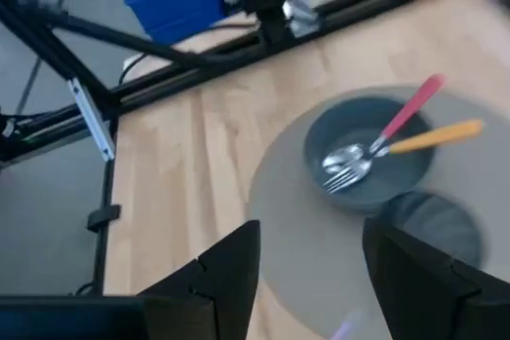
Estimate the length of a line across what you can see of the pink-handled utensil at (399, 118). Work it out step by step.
Real size: about 12.5 cm
Edges: (369, 150), (441, 75)
Size in pixels = sqrt((441 - 369)^2 + (150 - 75)^2) = 104 px
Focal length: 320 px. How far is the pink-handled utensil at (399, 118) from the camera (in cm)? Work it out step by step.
Distance from the camera = focal length * real size / size in pixels = 320 * 12.5 / 104 = 38.5 cm
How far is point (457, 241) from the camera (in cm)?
25.8
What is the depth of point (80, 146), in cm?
65.5
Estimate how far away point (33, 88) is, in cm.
246.0
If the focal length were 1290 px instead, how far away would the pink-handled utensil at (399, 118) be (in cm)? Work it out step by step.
Distance from the camera = focal length * real size / size in pixels = 1290 * 12.5 / 104 = 155.0 cm
